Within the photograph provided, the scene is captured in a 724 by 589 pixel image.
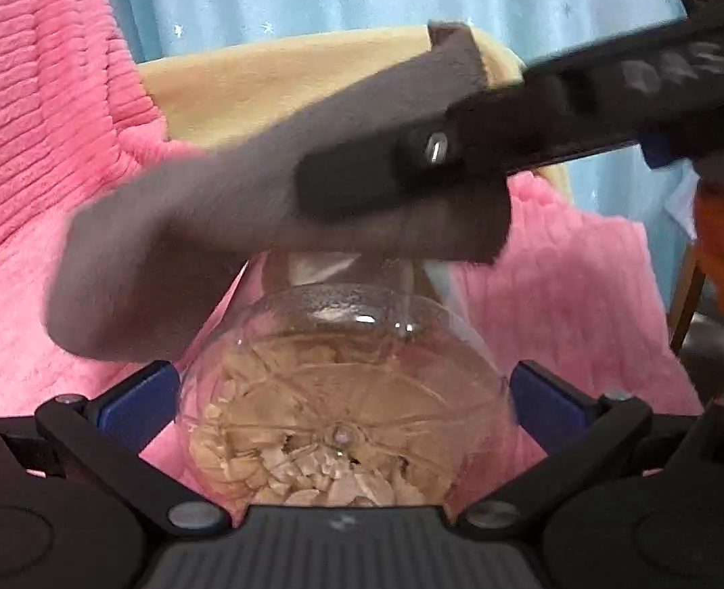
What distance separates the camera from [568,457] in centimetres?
7.7

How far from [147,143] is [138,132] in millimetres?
23

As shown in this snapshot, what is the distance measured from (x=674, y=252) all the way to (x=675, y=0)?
432 millimetres

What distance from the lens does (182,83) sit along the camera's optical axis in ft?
1.91

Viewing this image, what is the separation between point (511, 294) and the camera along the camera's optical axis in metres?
0.31

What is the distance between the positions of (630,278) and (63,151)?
0.60 m

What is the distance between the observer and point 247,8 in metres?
0.66

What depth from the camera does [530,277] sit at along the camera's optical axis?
1.083 ft

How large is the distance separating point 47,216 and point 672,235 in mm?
933

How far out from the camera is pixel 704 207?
5.62 inches

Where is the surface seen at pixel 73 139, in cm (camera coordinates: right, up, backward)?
(-34.5, 18.1, -52.2)

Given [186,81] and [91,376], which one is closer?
[91,376]

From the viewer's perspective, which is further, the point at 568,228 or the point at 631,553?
the point at 568,228

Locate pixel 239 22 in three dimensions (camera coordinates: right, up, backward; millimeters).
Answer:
(-178, 399, -663)

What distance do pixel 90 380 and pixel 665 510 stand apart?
0.941 feet

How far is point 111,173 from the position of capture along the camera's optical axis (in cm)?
56.4

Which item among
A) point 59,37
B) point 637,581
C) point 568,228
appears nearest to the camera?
point 637,581

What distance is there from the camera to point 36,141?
476 mm

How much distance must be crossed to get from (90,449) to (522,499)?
70 mm

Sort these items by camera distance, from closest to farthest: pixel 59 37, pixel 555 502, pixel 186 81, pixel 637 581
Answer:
pixel 637 581
pixel 555 502
pixel 59 37
pixel 186 81

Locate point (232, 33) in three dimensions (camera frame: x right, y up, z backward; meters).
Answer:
(-0.190, 0.382, -0.668)

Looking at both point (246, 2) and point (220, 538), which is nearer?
point (220, 538)

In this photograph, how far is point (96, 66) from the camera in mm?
523
